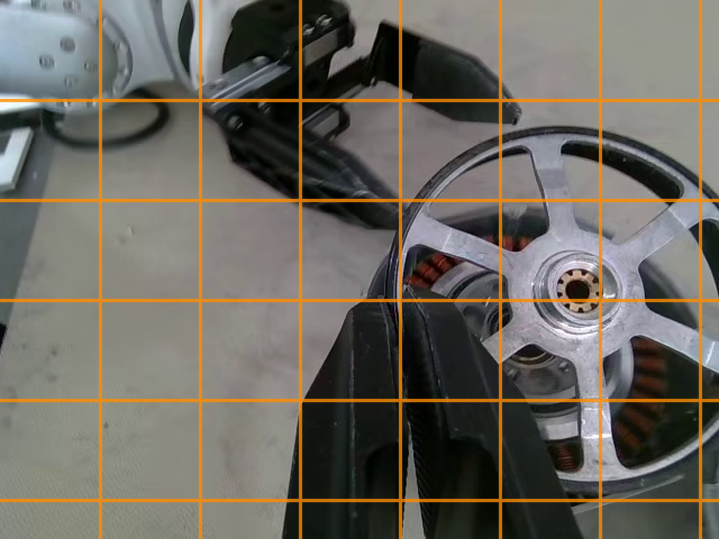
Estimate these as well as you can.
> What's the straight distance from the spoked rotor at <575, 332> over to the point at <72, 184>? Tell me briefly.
Somewhere around 23.5 cm.
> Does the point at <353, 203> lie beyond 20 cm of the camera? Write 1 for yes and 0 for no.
0
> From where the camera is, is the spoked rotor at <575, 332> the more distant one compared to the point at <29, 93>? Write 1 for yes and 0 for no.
0
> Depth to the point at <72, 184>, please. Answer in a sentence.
Its depth is about 22.0 cm.
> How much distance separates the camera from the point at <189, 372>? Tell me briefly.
Close to 15.8 cm.
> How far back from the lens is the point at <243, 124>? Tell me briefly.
Around 15.0 cm.
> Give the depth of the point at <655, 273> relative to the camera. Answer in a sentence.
It's about 9.7 cm away.
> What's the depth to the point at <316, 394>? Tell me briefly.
Looks like 6.4 cm.
